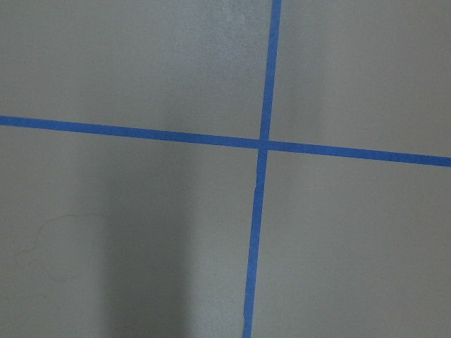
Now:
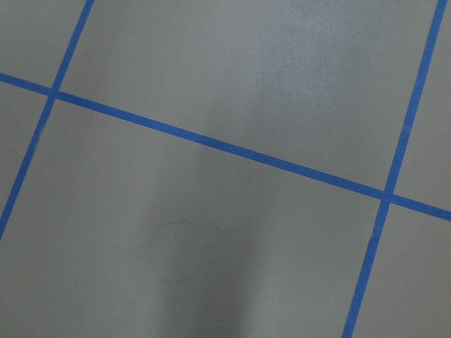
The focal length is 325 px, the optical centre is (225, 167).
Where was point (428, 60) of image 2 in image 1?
out of view
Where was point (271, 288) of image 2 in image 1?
[168, 260]
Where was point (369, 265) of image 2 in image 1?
[258, 215]
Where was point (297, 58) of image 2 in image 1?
[148, 20]
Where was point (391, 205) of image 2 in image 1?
[268, 151]
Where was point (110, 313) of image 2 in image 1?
[11, 325]
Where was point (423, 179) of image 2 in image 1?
[294, 119]
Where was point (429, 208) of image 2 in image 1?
[305, 147]
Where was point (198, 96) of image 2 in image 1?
[51, 81]
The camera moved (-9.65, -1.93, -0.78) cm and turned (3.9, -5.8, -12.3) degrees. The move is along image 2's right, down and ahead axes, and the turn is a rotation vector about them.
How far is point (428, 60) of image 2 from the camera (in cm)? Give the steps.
In image 1: out of view, so can't triangulate
Depth by eye ~ 35.9 cm
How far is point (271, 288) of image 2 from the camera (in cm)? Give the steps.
In image 1: (168, 260)
Lens distortion: small
With the camera's turn undone = (168, 260) rotated by (-3.9, 5.8, 12.3) degrees = (180, 272)
Parallax in x = 180 - 271 = -91 px
Pixels from centre = 180 - 225 = -45 px
Depth = (focal length * move right - pixels from centre * move ahead) / parallax = (325 * (-9.65) - (-45) * (-0.78)) / (-91) = (-3136.25 - 35.1) / (-91) = -3171.35 / (-91) = 34.9 cm
